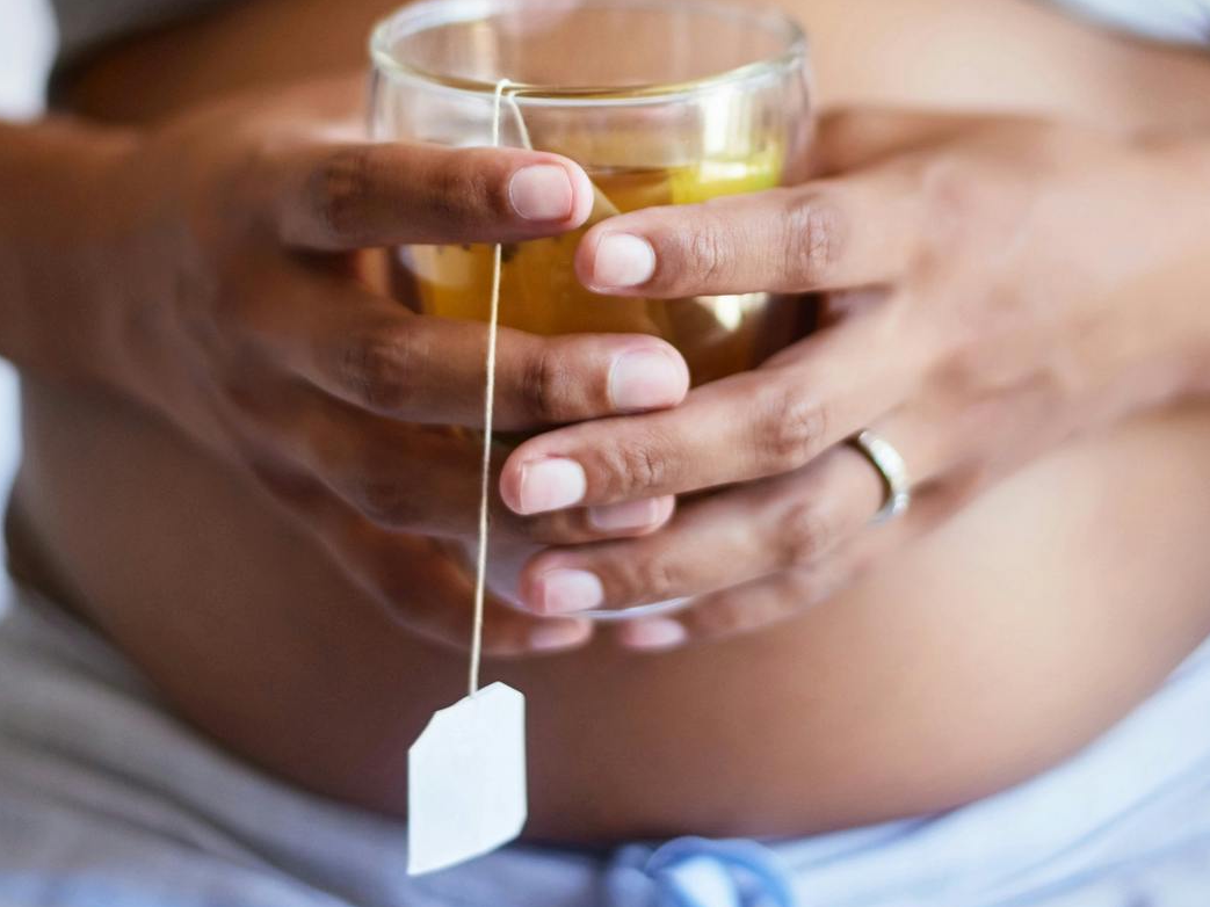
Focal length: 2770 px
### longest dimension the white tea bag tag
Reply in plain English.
Around 38 mm long.

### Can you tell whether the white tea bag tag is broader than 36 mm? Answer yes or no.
No

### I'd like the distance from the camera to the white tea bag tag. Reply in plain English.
It's roughly 528 mm from the lens.

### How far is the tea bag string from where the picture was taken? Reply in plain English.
I'd estimate 526 mm.

